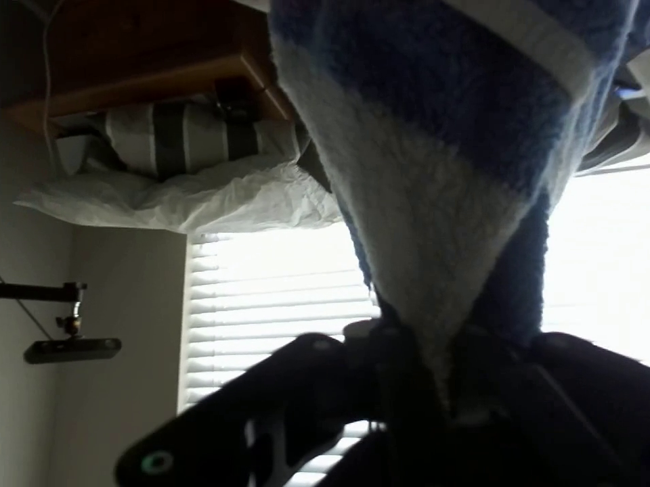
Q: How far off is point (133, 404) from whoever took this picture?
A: Around 1.477 m
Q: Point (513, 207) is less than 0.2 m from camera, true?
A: Yep
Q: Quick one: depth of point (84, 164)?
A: Around 1.240 m
